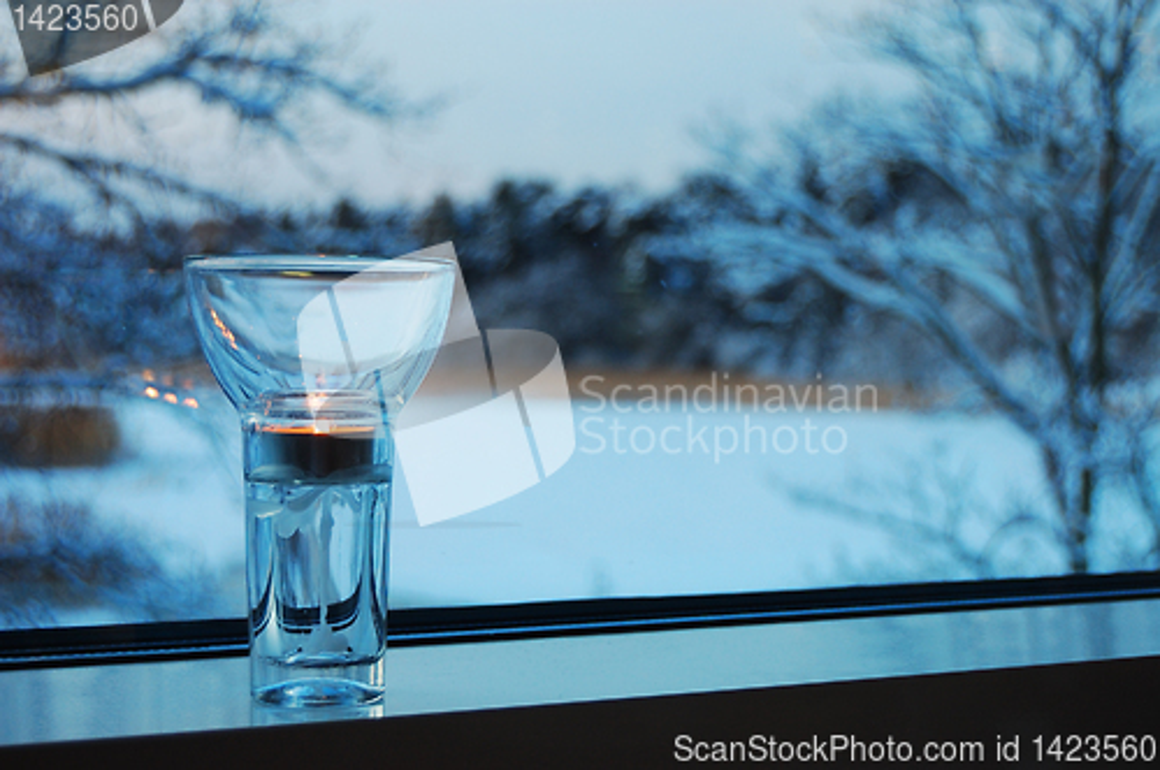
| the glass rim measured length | 9 centimeters |
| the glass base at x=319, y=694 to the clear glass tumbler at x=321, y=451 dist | 8 centimeters |
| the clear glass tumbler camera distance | 52 centimeters |
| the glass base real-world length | 4 centimeters |
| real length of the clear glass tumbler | 15 centimeters |
